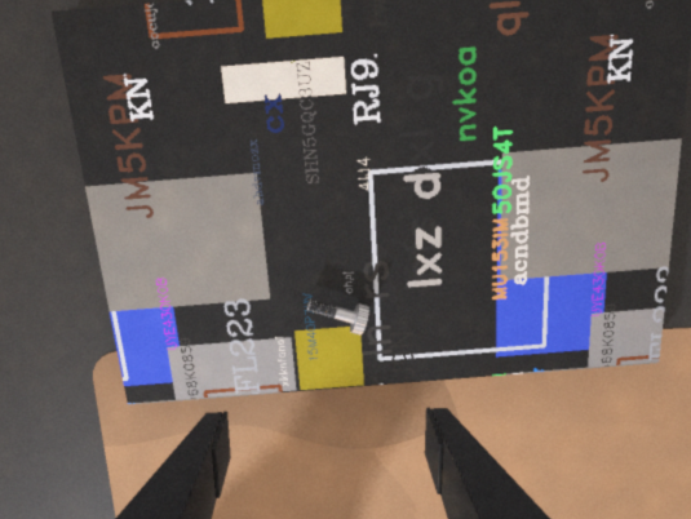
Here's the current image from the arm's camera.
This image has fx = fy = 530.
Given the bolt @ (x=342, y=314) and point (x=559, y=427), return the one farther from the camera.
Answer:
point (x=559, y=427)
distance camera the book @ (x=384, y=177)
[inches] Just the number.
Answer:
6.5
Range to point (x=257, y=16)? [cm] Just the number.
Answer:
15.1
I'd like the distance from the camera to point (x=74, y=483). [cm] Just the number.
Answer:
19.8
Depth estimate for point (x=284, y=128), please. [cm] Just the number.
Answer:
15.9
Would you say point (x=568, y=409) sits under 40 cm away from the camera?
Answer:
yes
